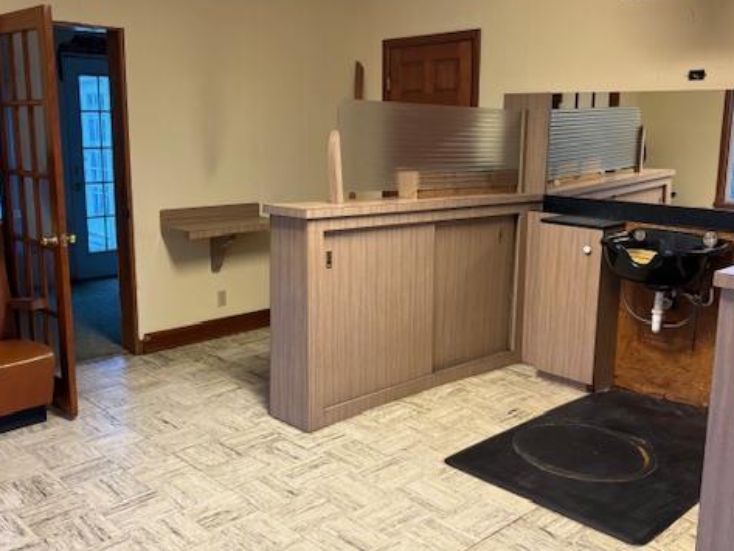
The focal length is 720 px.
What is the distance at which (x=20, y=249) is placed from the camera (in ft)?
13.0

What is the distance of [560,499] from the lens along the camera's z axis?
2.94 metres

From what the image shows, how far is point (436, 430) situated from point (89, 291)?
4.05 meters

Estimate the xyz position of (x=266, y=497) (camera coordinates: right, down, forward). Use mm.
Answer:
(-410, 901, 2956)

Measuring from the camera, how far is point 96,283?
6731mm

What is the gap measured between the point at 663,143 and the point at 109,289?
480 centimetres

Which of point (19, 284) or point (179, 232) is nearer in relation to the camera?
point (19, 284)

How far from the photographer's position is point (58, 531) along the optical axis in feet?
8.85

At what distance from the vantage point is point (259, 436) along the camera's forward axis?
3.53 m

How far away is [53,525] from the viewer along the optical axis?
2.74 m

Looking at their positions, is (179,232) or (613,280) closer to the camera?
(613,280)

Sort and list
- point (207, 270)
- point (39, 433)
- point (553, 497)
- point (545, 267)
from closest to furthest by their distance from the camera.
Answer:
point (553, 497)
point (39, 433)
point (545, 267)
point (207, 270)

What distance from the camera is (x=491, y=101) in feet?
16.1

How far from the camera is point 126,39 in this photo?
4.36m

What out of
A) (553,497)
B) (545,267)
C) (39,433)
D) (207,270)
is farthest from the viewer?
(207,270)

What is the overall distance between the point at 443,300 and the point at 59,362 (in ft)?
6.90

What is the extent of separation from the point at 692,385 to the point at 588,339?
582 millimetres

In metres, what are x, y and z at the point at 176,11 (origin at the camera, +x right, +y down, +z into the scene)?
(-1.22, -1.69, 4.57)

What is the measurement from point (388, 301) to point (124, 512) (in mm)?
1627

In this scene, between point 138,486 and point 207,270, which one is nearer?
point 138,486

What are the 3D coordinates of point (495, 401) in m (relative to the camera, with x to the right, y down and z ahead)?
(0.71, 0.69, 3.99)

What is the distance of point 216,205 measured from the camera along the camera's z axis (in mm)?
5002

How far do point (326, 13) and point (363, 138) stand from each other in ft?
7.48
